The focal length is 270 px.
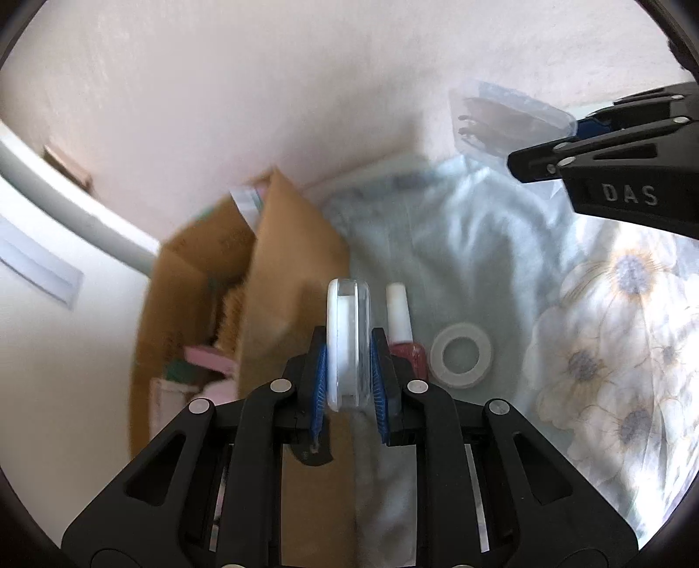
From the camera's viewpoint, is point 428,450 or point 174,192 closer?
point 428,450

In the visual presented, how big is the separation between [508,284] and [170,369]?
0.35 m

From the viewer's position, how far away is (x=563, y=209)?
0.20 m

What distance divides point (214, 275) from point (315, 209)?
16.6cm

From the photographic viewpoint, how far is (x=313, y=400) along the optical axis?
0.246ft

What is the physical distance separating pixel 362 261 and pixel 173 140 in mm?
254

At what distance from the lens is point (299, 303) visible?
20.2cm

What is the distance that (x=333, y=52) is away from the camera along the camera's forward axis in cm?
16.4

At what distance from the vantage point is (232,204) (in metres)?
0.25

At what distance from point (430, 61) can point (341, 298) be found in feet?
0.73

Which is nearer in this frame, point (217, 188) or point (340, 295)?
point (340, 295)

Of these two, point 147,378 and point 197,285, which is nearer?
point 147,378

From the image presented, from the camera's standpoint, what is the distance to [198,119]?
0.20m

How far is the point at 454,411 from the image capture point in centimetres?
6.4

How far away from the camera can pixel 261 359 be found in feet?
0.50

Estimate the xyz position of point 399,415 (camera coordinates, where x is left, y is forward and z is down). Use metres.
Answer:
(-0.014, 0.068, 0.038)

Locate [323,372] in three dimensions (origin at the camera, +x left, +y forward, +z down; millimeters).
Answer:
(10, 98, 34)

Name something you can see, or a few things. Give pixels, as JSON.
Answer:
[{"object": "round clear case", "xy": [348, 336]}, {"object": "white tape ring", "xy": [461, 356]}, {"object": "flowered cloth", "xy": [612, 349]}]
